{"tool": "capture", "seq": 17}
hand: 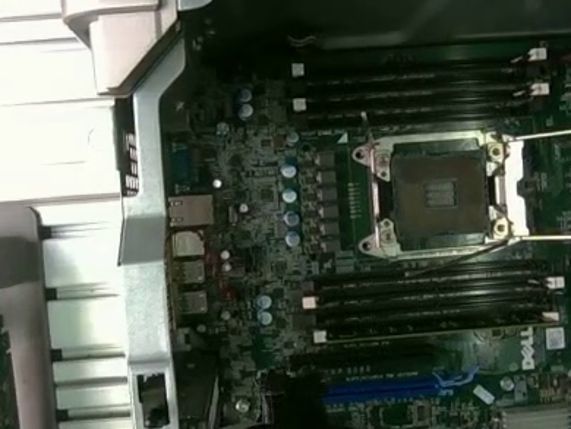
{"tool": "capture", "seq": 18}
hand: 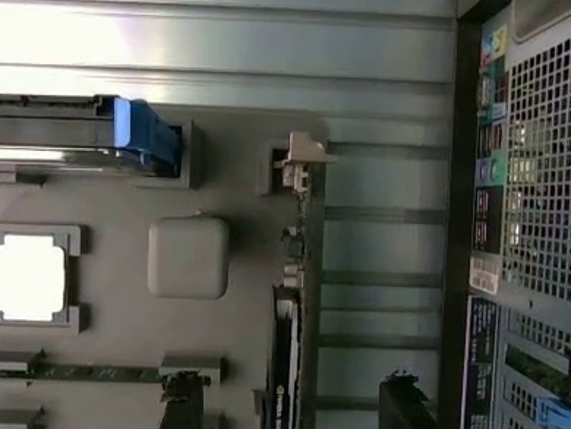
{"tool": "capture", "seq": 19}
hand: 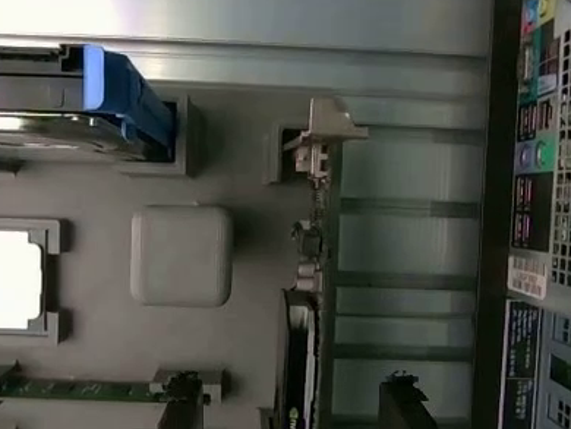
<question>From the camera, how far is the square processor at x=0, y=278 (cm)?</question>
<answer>28.3 centimeters</answer>
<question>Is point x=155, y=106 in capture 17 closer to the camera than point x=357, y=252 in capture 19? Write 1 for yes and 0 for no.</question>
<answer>1</answer>
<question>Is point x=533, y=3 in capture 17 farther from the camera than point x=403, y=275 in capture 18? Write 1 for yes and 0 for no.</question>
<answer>0</answer>
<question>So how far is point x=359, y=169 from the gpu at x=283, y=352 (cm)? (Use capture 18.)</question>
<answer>13.3 centimeters</answer>
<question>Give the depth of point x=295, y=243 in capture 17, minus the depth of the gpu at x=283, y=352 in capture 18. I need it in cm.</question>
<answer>6.9 centimeters</answer>
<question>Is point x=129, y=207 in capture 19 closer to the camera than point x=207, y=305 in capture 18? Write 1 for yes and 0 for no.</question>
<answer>1</answer>
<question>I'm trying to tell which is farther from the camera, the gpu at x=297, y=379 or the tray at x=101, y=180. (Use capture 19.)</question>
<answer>the tray</answer>
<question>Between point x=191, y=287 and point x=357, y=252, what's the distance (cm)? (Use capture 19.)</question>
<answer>16.5 centimeters</answer>
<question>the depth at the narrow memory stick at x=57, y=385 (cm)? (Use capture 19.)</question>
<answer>29.1 centimeters</answer>
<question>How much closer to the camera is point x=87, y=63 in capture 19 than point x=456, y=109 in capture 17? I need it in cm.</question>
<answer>21.4 centimeters</answer>
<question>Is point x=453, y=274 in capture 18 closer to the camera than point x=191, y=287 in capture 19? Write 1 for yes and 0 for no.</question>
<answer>0</answer>
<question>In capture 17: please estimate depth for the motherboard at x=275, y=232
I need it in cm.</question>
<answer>35.3 centimeters</answer>
